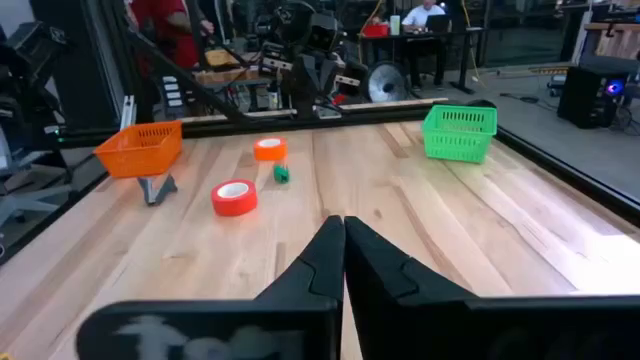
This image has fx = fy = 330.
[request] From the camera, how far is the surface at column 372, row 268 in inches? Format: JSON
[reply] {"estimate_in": 2.8}
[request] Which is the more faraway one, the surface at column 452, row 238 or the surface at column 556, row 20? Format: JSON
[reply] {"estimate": "surface at column 556, row 20"}
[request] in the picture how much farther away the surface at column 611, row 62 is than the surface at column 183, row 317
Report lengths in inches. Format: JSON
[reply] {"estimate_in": 112.7}
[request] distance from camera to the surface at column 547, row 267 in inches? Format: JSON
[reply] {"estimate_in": 12.4}
